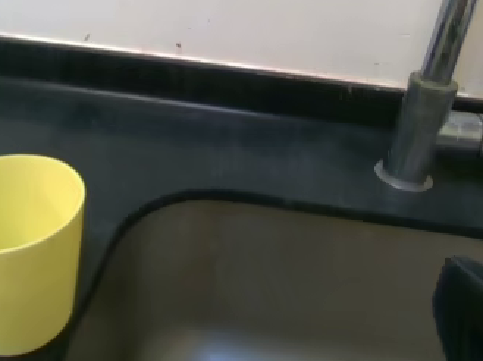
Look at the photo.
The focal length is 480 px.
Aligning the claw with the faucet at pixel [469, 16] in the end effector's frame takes 0.183 meters right and 0.030 meters down.
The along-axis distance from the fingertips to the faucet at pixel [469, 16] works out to 0.266 meters.
